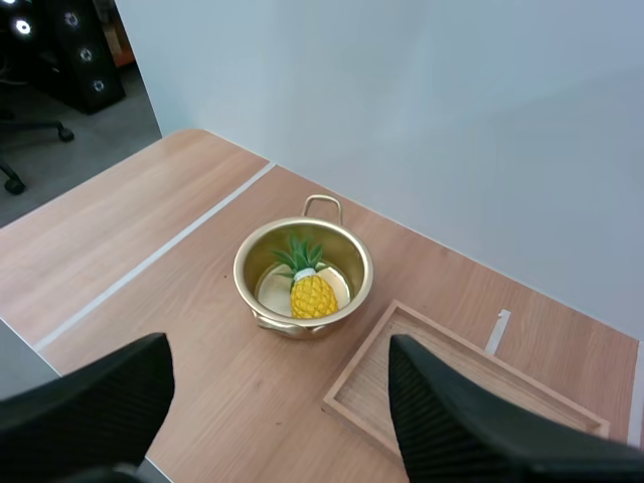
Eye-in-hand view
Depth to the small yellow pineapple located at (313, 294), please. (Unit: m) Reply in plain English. The small yellow pineapple located at (313, 294) appears at a camera distance of 0.457 metres.
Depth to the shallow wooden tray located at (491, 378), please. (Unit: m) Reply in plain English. The shallow wooden tray located at (491, 378) appears at a camera distance of 0.447 metres.
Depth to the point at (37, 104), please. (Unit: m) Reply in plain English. The point at (37, 104) appears at a camera distance of 2.089 metres.
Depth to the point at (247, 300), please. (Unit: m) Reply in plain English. The point at (247, 300) appears at a camera distance of 0.427 metres.
